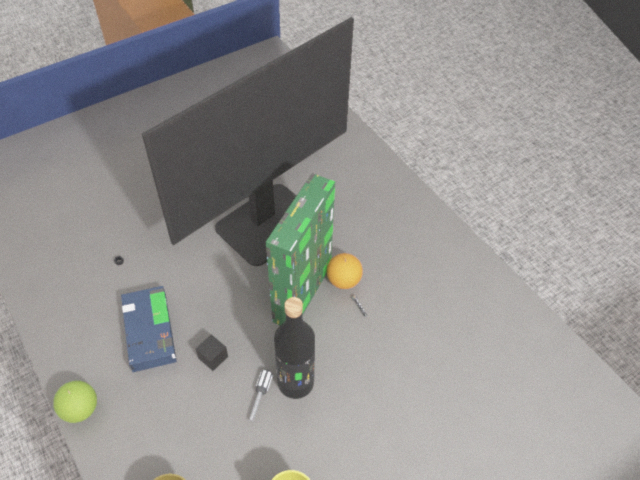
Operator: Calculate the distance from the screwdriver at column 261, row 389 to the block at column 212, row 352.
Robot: Best guess: 0.13 meters.
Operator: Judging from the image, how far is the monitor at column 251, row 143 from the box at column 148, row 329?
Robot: I get 0.45 meters.
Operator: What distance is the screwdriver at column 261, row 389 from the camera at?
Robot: That's 1.33 meters.
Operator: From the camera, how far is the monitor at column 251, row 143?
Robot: Maybe 1.37 meters.
